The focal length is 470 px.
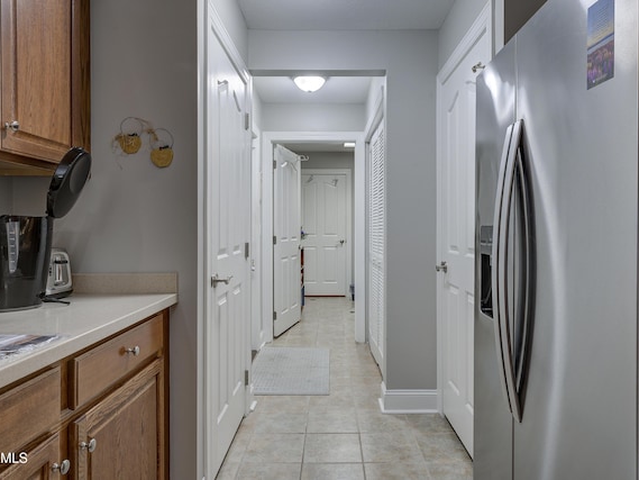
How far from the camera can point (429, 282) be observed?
2.93 meters

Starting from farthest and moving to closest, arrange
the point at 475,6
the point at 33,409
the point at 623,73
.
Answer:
1. the point at 475,6
2. the point at 33,409
3. the point at 623,73

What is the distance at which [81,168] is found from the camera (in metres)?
1.52

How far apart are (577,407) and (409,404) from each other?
2.09m

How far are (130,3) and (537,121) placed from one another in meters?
1.52

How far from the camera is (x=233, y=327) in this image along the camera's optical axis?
8.20ft

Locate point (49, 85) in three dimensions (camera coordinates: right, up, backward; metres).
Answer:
(-0.86, 0.49, -1.53)

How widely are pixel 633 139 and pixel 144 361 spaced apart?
1.45m

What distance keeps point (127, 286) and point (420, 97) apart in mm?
2046

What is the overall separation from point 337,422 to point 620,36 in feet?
8.04

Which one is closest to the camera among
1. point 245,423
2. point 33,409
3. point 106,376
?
point 33,409

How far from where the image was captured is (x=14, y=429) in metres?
0.88

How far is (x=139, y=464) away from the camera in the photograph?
1489mm

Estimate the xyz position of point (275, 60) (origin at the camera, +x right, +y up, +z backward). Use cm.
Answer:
(-27, 112, -296)

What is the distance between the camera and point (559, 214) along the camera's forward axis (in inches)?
39.1

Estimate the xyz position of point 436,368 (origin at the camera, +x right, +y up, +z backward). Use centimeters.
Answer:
(72, -79, -292)

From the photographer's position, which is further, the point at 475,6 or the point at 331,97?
the point at 331,97

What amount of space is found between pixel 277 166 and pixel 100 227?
10.4 ft

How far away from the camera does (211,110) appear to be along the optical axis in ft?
6.58

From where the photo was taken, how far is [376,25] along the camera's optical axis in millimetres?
2865

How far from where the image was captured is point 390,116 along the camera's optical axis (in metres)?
2.92

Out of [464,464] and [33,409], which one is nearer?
[33,409]

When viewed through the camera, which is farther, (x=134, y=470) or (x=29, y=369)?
(x=134, y=470)
